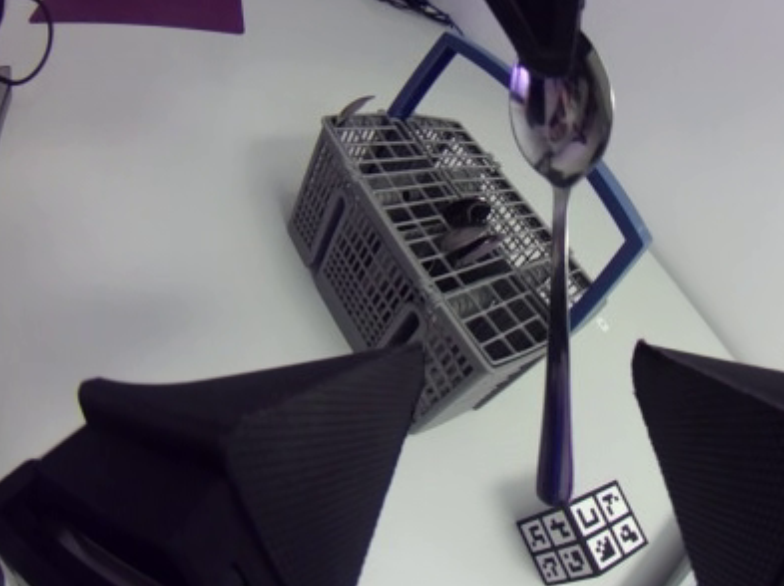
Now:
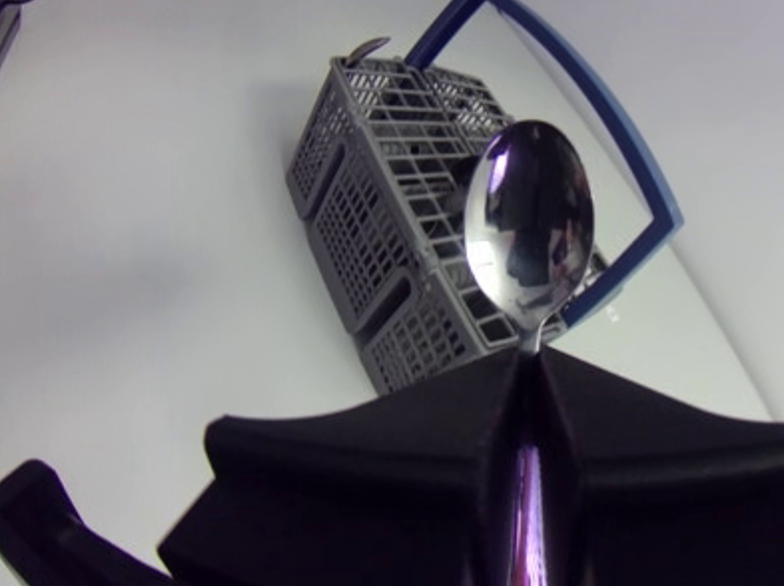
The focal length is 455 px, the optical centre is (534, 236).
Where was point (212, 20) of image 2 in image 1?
[198, 81]
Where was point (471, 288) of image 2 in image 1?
[473, 315]
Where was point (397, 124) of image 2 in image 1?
[390, 175]
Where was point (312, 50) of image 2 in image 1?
[297, 102]
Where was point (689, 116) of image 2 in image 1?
[658, 127]
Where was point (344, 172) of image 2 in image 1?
[345, 222]
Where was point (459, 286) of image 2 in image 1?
[462, 315]
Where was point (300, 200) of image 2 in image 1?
[304, 249]
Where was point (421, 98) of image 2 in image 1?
[407, 147]
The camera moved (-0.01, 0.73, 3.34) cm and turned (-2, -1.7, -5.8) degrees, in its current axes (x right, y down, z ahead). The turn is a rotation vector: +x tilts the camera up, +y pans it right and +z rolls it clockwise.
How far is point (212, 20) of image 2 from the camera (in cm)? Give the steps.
Same point in image 1: (198, 81)
Lens distortion: too large to triangulate
Depth by eye ≈ 36.1 cm
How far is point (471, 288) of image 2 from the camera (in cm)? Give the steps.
Same point in image 1: (473, 315)
Lens distortion: small
Corrected for the turn = (473, 315) rotated by (2, 1.7, 5.8) degrees = (480, 293)
Shift in x = 480 - 471 = 9 px, too small to triangulate
Depth by eye ≈ 22.6 cm
